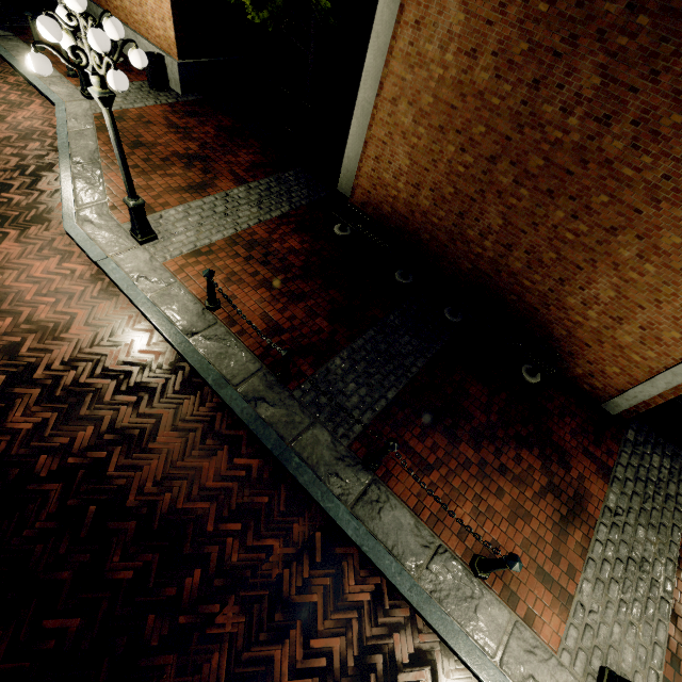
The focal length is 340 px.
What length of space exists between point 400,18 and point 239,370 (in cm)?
684

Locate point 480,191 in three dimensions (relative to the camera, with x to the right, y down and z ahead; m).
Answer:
(2.67, -2.87, 6.55)

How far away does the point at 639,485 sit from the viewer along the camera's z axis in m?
6.14

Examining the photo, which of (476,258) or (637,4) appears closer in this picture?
(637,4)

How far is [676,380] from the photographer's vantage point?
5957 mm

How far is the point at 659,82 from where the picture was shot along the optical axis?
4.41m

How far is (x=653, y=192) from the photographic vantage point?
4.96m

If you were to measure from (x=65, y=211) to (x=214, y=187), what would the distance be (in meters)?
3.16

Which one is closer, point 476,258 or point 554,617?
point 554,617

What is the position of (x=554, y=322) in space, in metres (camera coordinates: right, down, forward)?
(4.32, -0.38, 6.90)

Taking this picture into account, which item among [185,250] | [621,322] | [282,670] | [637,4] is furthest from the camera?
[185,250]

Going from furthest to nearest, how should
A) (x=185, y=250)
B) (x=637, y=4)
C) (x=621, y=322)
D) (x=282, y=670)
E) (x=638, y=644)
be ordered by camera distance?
(x=185, y=250), (x=621, y=322), (x=638, y=644), (x=637, y=4), (x=282, y=670)

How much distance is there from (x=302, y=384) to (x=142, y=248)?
14.1 feet

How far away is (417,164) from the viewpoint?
279 inches

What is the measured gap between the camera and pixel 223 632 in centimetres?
394

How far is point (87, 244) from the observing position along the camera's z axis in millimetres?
6566

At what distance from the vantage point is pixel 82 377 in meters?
5.25

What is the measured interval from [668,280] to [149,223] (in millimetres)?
9179

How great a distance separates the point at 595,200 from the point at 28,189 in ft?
35.9

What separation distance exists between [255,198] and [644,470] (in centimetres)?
1008

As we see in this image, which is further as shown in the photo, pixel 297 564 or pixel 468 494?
pixel 468 494

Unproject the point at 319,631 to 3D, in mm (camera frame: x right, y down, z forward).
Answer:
(-265, 3516, 4129)

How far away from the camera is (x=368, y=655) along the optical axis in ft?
13.4
